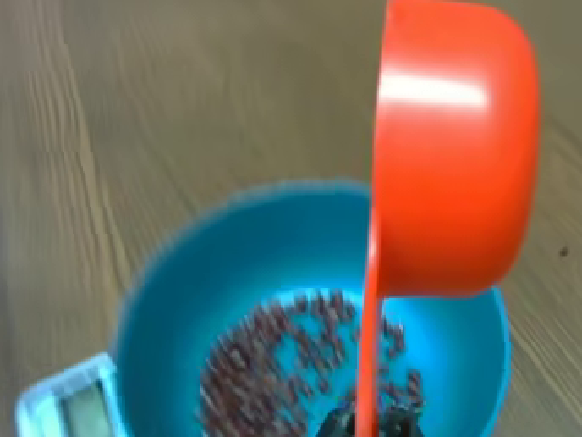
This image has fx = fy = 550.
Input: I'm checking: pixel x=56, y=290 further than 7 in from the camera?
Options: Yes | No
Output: Yes
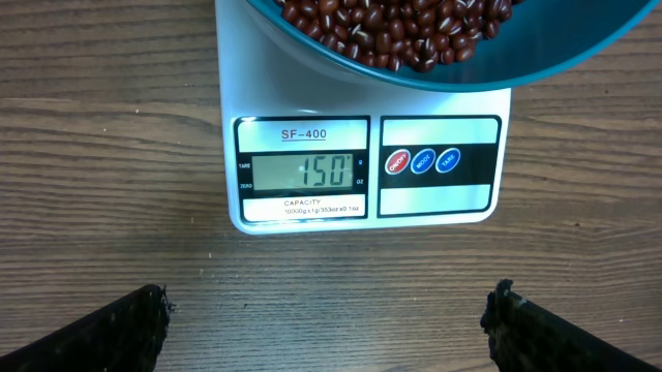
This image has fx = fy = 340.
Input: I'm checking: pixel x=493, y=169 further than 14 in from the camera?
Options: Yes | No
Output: No
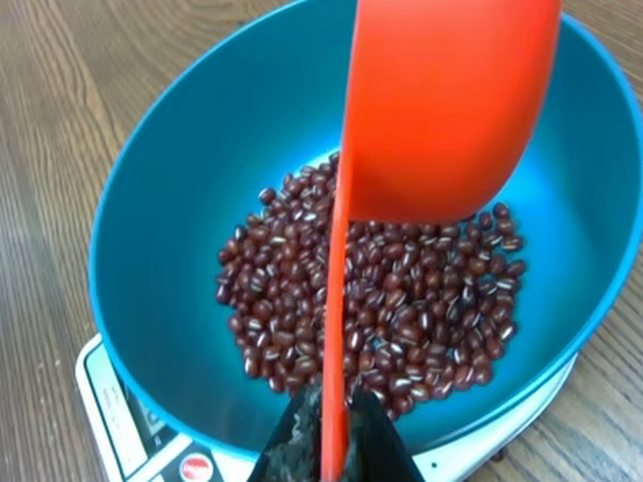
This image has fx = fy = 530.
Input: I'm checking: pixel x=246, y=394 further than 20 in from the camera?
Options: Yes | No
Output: No
